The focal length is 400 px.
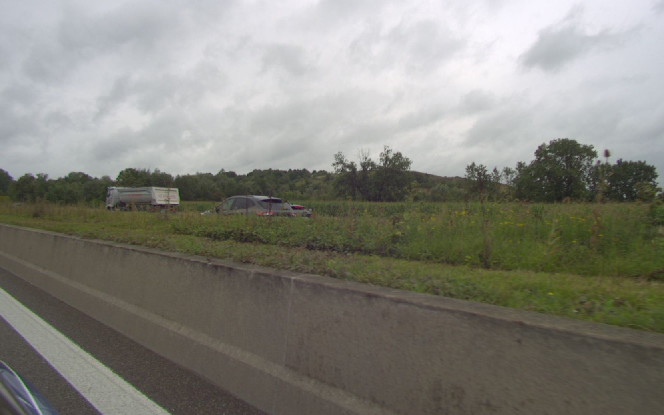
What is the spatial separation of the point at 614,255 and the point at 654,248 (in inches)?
11.4

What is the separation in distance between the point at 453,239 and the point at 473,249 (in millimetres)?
667

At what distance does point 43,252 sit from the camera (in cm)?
749

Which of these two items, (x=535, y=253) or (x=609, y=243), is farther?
(x=535, y=253)

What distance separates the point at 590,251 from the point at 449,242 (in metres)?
1.23

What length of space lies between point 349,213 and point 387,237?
1250 millimetres

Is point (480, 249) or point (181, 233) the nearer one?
point (480, 249)

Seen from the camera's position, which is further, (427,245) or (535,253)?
(427,245)

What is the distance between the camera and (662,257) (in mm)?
2987

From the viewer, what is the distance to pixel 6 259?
29.5 feet

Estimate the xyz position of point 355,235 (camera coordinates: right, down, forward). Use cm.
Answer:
(28, 33, 479)

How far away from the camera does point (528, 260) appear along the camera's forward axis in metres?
3.31

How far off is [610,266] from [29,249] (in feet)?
30.9

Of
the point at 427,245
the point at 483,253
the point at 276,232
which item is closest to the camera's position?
the point at 483,253

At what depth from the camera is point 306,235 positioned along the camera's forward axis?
5.68 m

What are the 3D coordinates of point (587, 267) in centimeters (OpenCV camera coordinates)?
(198, 45, 306)

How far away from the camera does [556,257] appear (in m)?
3.28

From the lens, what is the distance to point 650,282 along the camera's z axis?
252cm

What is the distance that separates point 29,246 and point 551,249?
9.11m

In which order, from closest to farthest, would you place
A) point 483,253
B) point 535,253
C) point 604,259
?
point 604,259, point 535,253, point 483,253

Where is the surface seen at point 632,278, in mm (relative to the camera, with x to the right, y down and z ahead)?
(2033, 471, 2658)

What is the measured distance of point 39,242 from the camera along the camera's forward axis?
7.56 m

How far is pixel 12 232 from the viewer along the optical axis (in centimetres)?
919
